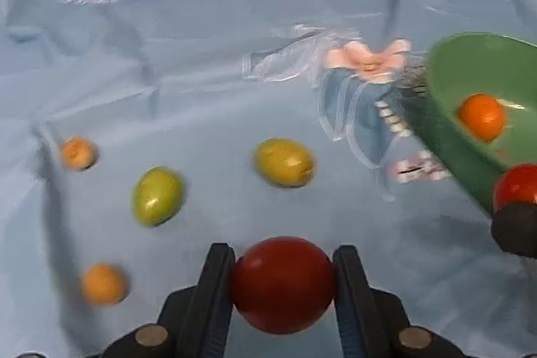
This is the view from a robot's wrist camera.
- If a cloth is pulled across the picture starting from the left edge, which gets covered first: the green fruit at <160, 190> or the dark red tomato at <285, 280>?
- The green fruit.
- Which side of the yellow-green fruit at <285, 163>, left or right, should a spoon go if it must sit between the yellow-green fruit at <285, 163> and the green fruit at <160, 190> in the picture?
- Left.
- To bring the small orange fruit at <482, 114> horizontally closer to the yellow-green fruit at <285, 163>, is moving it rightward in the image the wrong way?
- Yes.
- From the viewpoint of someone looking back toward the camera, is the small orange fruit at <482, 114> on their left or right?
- Left.
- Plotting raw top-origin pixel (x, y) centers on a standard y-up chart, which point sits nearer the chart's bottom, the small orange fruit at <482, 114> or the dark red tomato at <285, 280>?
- The small orange fruit.
